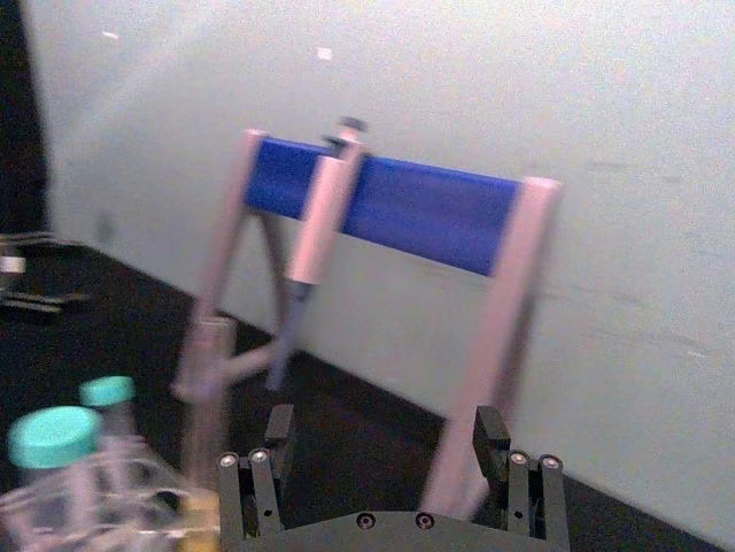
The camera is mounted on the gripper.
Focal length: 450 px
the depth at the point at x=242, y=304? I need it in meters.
I'd say 0.654 m.
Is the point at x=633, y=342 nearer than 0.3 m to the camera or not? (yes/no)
no
